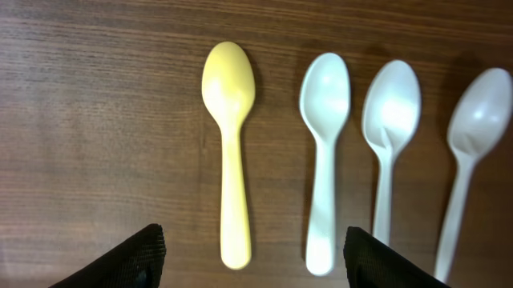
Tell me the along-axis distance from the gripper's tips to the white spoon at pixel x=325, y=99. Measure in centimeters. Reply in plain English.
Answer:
The forward distance from the fingertips along the gripper's pointing direction to the white spoon at pixel x=325, y=99 is 9.4 cm.
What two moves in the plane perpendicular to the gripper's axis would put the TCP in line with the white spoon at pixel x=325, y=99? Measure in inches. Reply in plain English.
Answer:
In gripper coordinates, pointing the fingers straight at the white spoon at pixel x=325, y=99 calls for a shift of 1.8 in right and 1.1 in up.
